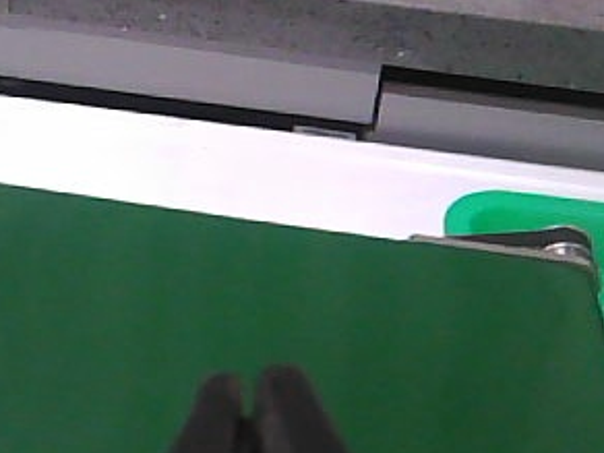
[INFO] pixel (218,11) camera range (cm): 57.2
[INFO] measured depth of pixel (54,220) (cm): 41.6
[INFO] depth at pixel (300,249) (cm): 42.1
